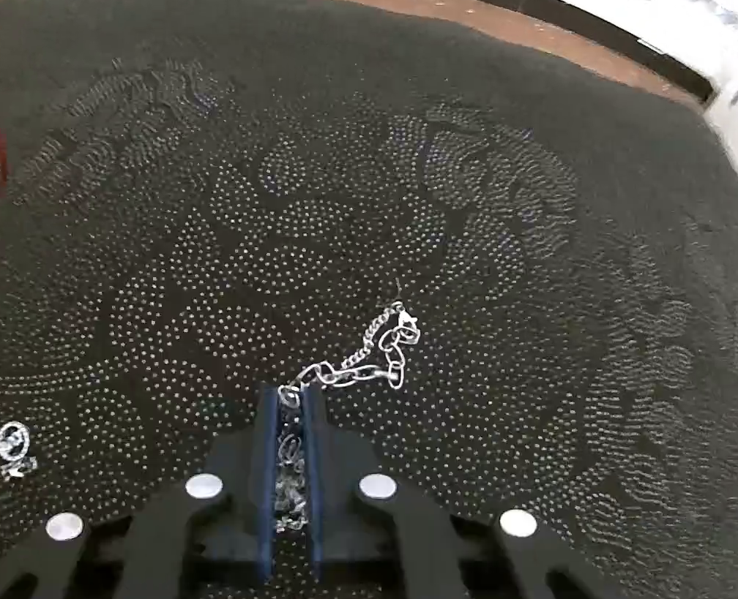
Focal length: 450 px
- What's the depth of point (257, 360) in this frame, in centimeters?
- 12.5 cm
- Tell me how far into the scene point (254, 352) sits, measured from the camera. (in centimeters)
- 12.6 cm
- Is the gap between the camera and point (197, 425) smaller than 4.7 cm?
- no
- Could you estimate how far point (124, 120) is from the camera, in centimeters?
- 15.7 cm
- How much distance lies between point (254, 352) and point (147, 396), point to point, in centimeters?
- 3.4 cm
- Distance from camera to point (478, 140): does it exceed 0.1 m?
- yes
